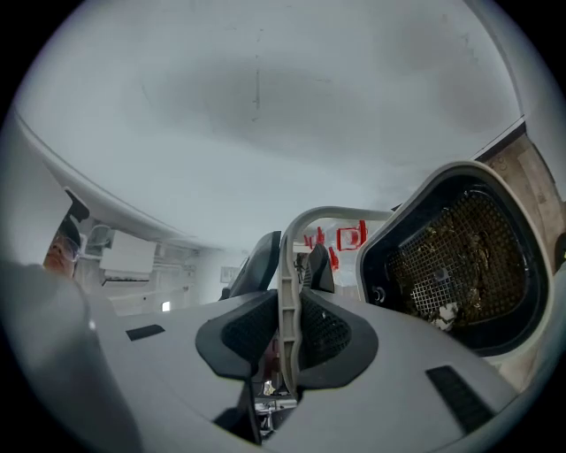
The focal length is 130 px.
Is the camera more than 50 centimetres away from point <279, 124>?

no

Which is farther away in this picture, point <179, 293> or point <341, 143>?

point <179, 293>

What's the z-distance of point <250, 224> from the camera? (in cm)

roughly 114.0 centimetres

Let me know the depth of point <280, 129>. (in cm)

roughly 33.0 centimetres

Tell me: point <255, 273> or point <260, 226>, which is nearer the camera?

point <255, 273>

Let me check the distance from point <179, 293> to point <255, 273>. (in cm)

roughly 398.7 centimetres

